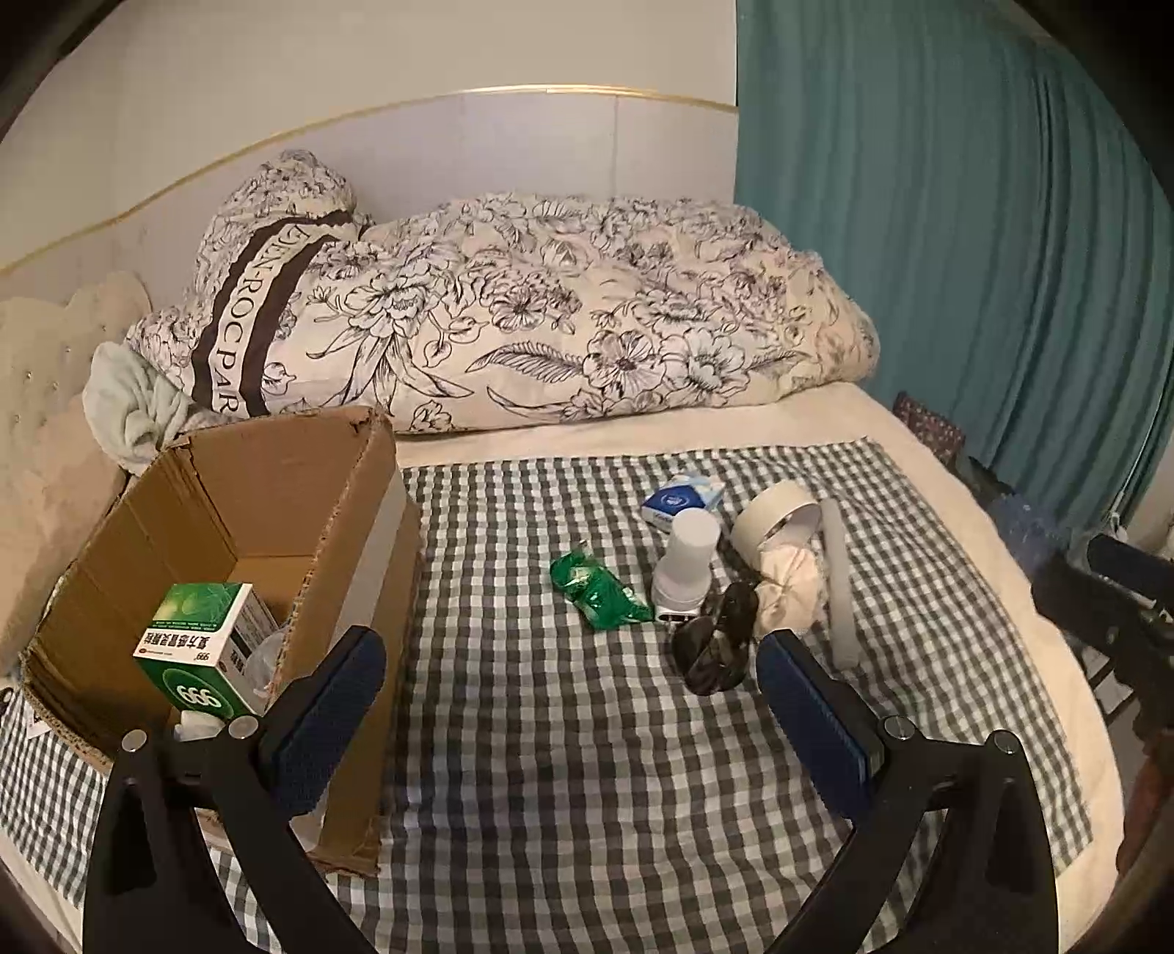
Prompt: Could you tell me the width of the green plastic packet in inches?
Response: 1.4 inches.

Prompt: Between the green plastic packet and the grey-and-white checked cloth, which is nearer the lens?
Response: The grey-and-white checked cloth.

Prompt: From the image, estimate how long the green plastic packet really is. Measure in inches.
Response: 2.8 inches.

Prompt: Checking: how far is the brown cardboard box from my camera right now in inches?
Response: 13.3 inches.

